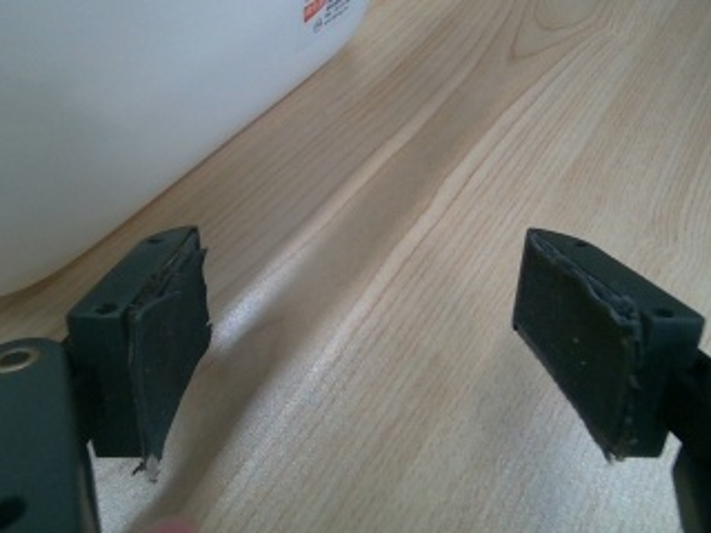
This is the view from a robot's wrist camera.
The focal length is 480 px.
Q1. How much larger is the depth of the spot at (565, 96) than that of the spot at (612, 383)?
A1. ~107 mm

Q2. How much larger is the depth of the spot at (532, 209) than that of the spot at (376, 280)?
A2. ~22 mm

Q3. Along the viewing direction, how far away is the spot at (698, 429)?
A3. ~68 mm

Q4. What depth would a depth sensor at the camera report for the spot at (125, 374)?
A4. ~69 mm

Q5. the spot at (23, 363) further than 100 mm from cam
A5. no

